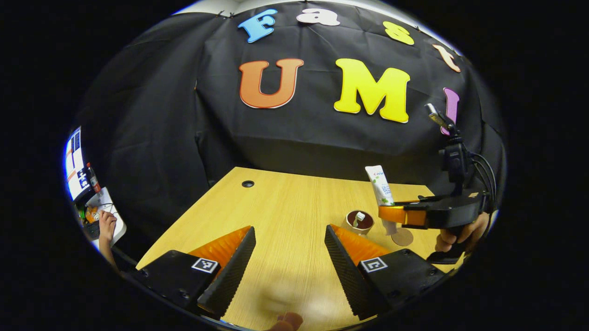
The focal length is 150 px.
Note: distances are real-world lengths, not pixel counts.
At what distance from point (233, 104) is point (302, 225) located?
625 mm

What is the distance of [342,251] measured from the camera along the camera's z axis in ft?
0.290

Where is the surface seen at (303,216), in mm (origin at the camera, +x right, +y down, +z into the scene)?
(28, 178, 431)

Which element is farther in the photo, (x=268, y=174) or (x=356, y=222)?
(x=268, y=174)

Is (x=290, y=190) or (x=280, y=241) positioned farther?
(x=290, y=190)

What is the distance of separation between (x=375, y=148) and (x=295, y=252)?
1.824 feet

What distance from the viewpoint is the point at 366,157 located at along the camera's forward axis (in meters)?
0.603

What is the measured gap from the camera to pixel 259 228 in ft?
1.220

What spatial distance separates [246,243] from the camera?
4.28 inches

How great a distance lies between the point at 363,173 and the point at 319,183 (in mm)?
216

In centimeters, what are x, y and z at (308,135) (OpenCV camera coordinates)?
(5.7, -14.3, 60.4)

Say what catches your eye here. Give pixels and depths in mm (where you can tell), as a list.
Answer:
- round brown-lined cup [359, 221]: 303 mm
- flat round brown coaster [402, 236]: 318 mm
- white toothpaste tube [380, 186]

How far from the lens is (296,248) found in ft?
1.031

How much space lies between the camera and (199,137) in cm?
59.1

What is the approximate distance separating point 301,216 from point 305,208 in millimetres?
46

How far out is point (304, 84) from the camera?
0.540m

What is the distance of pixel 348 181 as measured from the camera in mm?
661
